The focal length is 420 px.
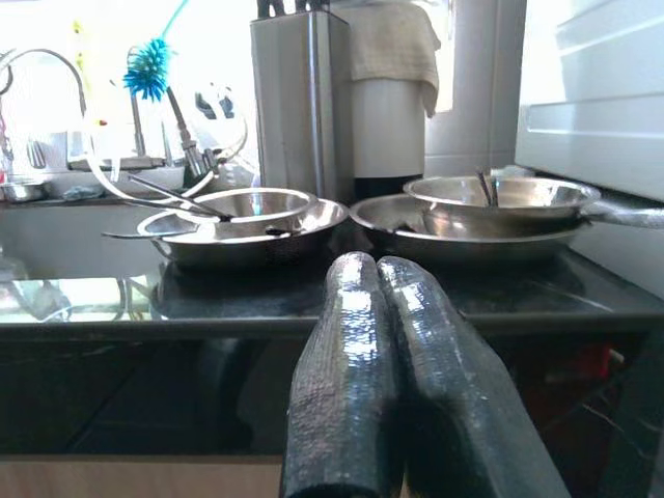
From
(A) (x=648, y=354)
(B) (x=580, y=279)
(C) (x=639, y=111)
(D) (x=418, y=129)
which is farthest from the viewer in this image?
(D) (x=418, y=129)

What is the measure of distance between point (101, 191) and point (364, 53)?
54.0cm

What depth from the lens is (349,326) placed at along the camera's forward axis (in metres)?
0.067

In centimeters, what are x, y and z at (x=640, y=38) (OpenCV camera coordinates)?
(25.9, -17.0, 34.2)

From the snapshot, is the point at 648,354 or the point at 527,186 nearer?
the point at 648,354

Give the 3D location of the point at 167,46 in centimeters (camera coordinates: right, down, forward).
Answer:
(-22.7, -27.4, 56.9)

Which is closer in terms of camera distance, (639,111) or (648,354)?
(648,354)

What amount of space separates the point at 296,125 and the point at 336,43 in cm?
10.6

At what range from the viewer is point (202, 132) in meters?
0.756

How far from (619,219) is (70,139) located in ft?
2.774

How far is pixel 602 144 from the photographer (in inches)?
15.33

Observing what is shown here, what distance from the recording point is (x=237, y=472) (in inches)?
11.14

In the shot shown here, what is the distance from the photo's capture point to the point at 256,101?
0.520 metres

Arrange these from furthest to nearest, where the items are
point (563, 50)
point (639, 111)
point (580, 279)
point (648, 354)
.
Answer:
point (563, 50), point (639, 111), point (580, 279), point (648, 354)

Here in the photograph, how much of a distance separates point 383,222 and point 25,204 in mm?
725

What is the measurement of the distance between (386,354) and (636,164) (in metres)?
0.385

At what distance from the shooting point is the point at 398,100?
585 mm

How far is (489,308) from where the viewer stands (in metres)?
0.243

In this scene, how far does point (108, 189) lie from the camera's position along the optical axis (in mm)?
728

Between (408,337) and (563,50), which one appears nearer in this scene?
(408,337)

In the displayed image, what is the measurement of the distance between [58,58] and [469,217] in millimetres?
810

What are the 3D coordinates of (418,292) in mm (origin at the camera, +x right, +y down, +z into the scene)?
(16, 9, 76)

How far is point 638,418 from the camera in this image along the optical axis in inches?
9.54
